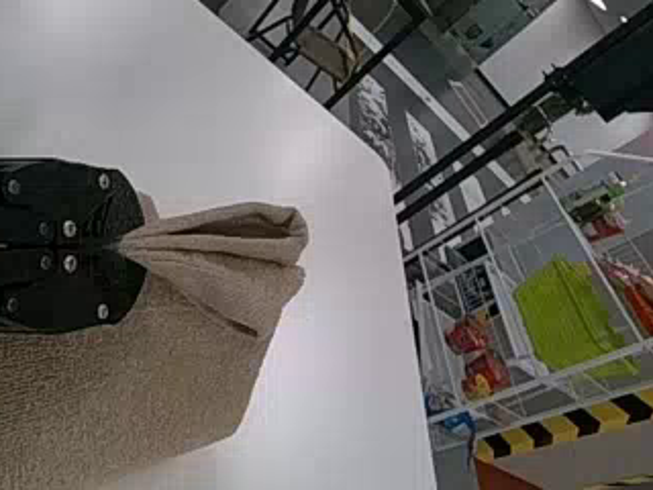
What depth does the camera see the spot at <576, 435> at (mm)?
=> 1887 millimetres
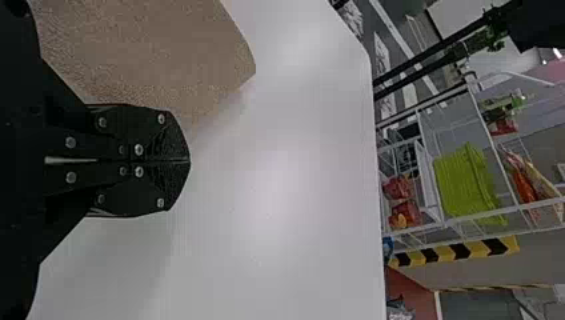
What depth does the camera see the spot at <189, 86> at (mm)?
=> 257 millimetres
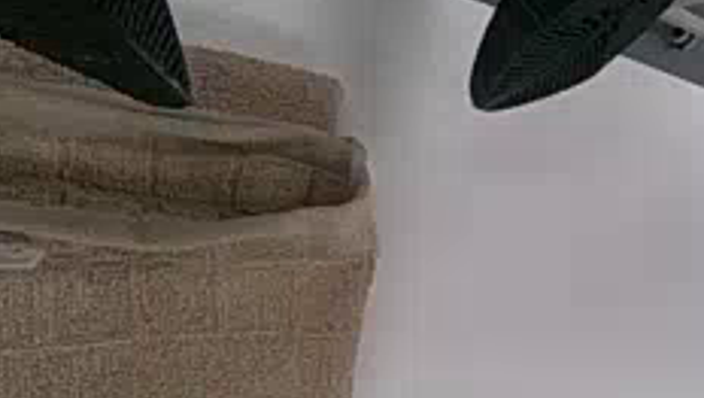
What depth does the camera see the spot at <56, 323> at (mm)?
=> 239 millimetres
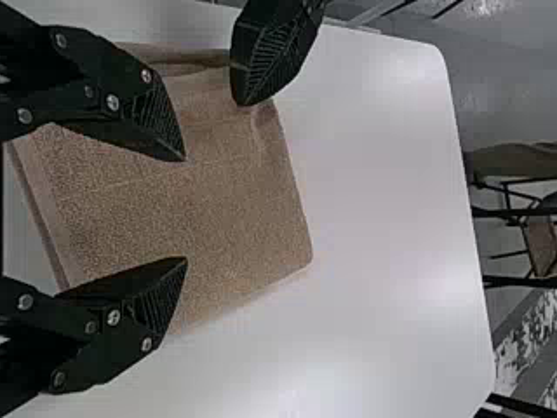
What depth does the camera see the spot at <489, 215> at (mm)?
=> 1634 millimetres
